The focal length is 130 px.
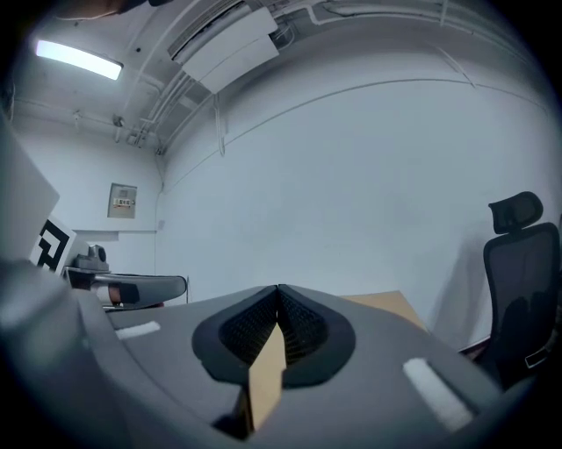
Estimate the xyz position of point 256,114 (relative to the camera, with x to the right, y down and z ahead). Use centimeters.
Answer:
(-19.2, -97.1, 101.0)

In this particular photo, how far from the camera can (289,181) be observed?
84.0 centimetres

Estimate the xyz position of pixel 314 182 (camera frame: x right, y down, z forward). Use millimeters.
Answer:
(220, -231, 766)

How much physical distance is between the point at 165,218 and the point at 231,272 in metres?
1.625

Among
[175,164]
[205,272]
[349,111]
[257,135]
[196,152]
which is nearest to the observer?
[349,111]

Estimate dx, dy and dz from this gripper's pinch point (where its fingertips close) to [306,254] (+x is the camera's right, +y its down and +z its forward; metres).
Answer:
(0.177, 0.145, 0.658)

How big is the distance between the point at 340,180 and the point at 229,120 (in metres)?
1.309

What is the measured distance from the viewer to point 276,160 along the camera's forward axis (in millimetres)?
893

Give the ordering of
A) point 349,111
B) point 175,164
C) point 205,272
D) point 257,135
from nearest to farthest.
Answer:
point 349,111, point 257,135, point 205,272, point 175,164

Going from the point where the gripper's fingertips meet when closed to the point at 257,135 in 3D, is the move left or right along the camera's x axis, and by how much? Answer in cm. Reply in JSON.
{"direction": "left", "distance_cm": 16.1}

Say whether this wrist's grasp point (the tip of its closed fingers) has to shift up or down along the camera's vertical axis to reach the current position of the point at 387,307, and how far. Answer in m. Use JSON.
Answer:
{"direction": "down", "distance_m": 0.329}

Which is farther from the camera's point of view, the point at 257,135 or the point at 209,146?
the point at 209,146

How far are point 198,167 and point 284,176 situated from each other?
114.5 centimetres

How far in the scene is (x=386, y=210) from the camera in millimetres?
582

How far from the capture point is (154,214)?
70.72 inches

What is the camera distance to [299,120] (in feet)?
2.700

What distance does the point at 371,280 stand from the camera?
58.9 centimetres

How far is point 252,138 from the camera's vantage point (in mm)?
1007

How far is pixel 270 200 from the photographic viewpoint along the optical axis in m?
0.894

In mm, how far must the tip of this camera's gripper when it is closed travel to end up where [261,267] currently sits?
847

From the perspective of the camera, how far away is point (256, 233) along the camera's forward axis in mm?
932

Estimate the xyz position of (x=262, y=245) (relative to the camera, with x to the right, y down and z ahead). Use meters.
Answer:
(-0.111, 0.171, 0.908)

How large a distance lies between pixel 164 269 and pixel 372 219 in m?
2.795

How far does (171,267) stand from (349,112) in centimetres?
265.7

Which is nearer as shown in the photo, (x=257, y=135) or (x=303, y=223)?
(x=303, y=223)

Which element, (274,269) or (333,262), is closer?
(333,262)

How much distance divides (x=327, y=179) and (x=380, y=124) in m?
0.506
